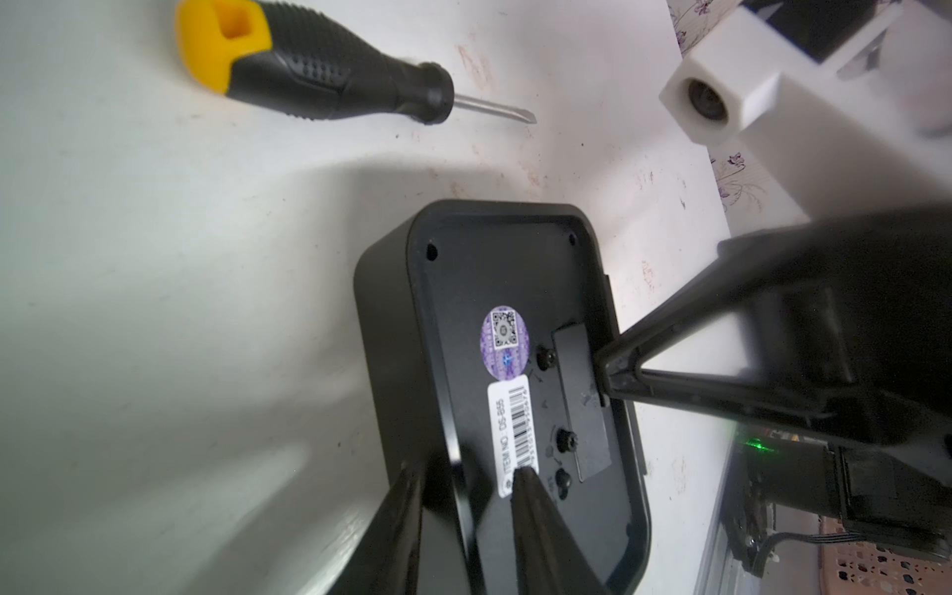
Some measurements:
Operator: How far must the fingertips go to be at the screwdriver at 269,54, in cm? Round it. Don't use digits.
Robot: Twelve centimetres.
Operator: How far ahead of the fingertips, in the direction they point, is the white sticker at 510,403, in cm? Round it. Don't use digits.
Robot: Two centimetres.
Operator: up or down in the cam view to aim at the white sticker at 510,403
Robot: Up.
